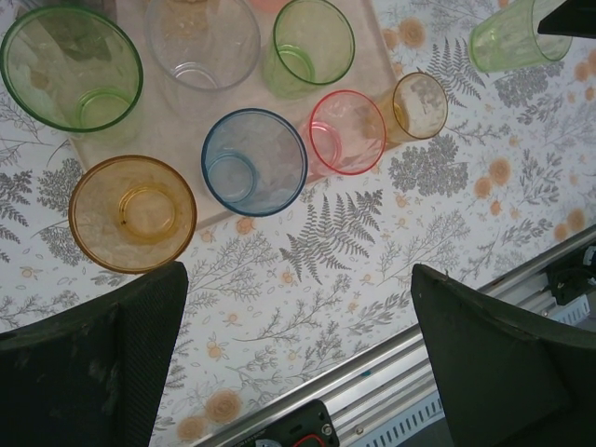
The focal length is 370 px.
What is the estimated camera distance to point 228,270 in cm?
41.6

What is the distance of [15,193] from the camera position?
13.75 inches

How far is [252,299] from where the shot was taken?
0.43 meters

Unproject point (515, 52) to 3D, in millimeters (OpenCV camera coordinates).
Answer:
(234, -181, 381)

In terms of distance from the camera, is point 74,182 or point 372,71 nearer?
point 74,182

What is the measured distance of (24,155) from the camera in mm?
351

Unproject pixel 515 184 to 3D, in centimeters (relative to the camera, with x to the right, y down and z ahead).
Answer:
(33.6, -6.0, 55.0)

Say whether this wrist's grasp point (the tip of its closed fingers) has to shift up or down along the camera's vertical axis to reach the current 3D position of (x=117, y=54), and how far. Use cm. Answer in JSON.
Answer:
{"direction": "up", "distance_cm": 14.8}

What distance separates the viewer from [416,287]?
0.463 ft

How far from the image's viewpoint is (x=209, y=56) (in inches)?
15.67

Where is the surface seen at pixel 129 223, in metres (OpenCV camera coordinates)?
(-0.170, -0.001, 0.376)

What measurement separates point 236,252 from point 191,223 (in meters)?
0.15

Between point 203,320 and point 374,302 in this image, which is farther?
point 374,302

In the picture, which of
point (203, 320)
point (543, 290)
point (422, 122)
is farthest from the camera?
point (543, 290)

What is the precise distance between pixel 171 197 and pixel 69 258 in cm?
11.7

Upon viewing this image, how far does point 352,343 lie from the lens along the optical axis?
46.9 cm

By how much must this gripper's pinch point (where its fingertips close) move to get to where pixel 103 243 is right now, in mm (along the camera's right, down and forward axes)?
(-152, -4, 137)

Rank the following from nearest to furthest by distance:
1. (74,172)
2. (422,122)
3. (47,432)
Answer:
1. (47,432)
2. (74,172)
3. (422,122)

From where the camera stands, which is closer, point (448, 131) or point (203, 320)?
point (203, 320)

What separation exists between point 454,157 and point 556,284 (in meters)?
0.27

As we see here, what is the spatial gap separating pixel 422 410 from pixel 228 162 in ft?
1.40

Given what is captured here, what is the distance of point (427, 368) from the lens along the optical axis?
0.51 meters

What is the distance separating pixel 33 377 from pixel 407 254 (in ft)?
1.55

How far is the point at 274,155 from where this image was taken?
0.34 meters

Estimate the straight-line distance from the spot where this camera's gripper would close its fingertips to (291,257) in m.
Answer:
0.29

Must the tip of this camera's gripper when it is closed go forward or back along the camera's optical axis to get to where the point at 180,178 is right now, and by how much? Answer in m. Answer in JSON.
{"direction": "forward", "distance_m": 0.111}

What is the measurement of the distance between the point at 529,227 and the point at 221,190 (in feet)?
1.56
